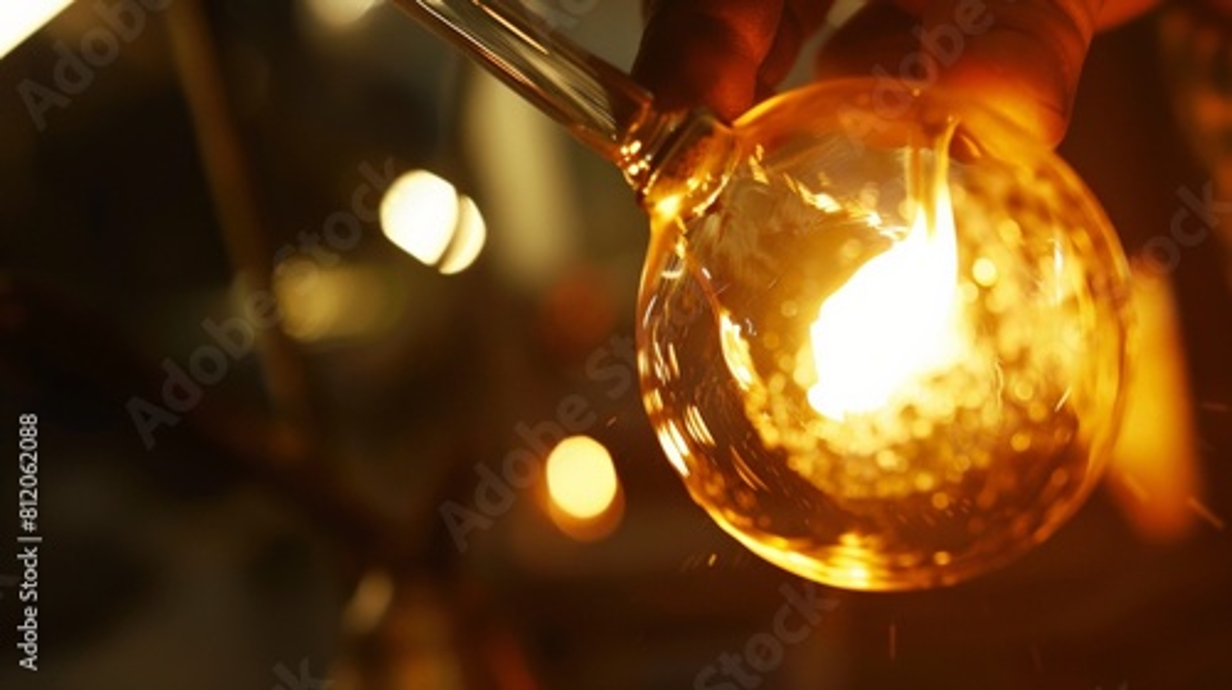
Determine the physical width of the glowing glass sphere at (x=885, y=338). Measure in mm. 80mm
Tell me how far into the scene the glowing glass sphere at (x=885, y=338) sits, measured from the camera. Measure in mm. 358mm
